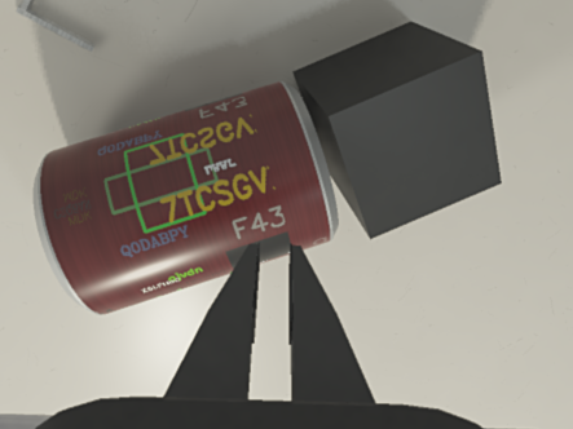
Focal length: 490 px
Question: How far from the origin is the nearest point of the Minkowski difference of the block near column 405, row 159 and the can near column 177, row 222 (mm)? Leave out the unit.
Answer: 5

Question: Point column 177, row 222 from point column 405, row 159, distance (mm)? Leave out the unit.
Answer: 94

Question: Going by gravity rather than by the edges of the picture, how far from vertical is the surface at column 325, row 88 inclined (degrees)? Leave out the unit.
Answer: 0

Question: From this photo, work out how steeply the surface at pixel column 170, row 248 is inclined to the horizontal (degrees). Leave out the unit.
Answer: 3

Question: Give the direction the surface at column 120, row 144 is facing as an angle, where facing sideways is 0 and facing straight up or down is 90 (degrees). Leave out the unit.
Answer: 11

